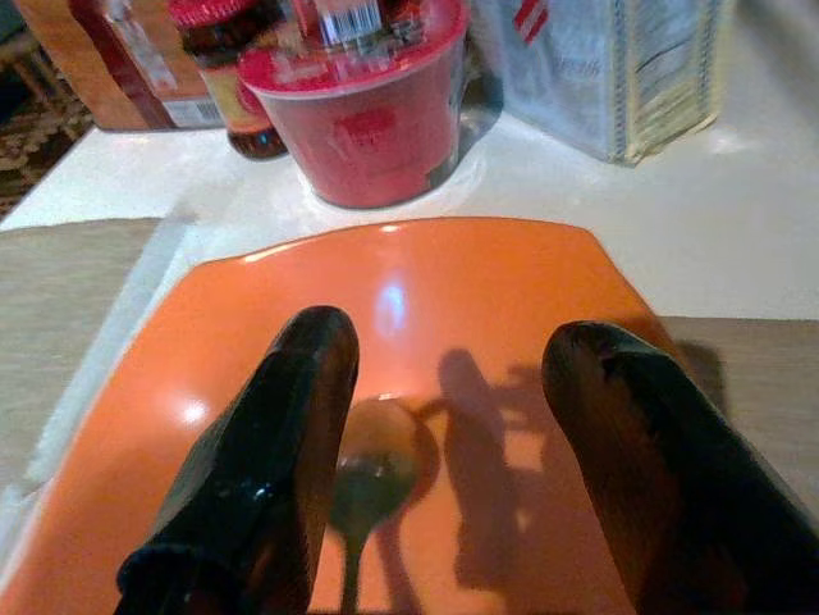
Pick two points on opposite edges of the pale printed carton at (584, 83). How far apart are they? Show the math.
Real size ≈ 11.3 cm
Opposite edges: (500, 83), (723, 83)
Apparent size = 723 − 500 = 223 px
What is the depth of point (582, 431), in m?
0.09
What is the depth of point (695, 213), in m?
0.25
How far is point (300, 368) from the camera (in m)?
0.07
